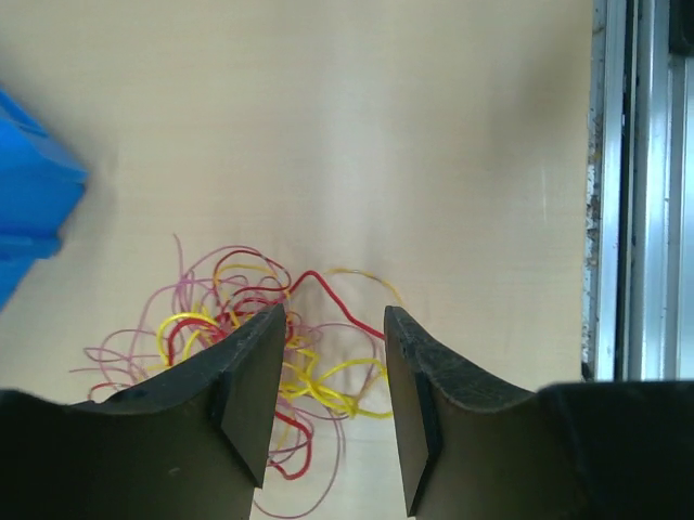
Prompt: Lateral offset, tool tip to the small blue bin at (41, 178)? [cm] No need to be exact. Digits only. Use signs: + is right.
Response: -18

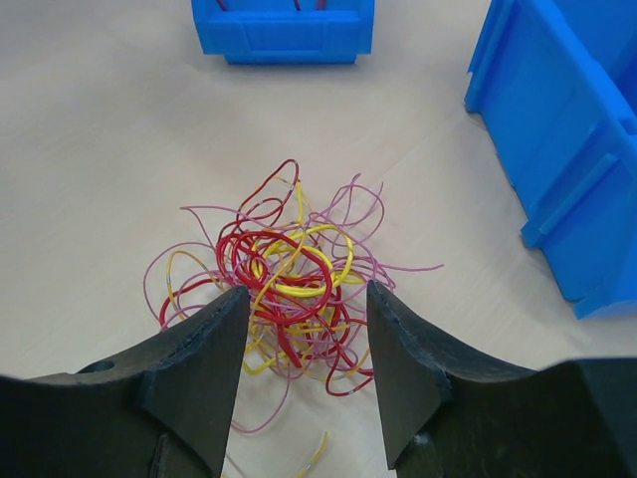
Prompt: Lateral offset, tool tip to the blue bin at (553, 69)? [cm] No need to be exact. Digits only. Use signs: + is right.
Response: 14

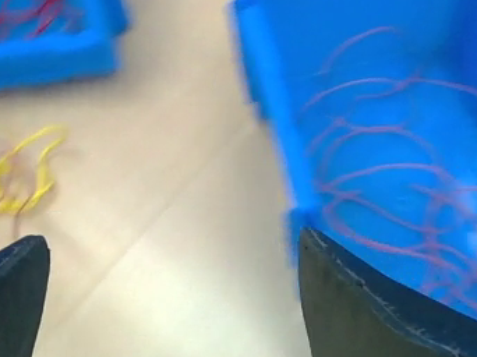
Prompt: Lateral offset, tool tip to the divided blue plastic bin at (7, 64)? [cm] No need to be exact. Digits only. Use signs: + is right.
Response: -13

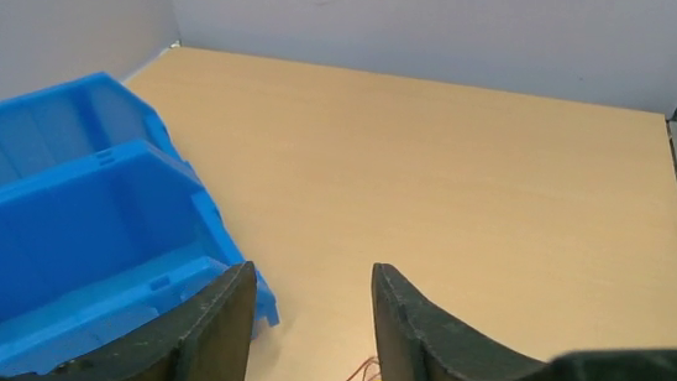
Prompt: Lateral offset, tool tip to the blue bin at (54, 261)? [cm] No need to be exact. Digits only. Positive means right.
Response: -22

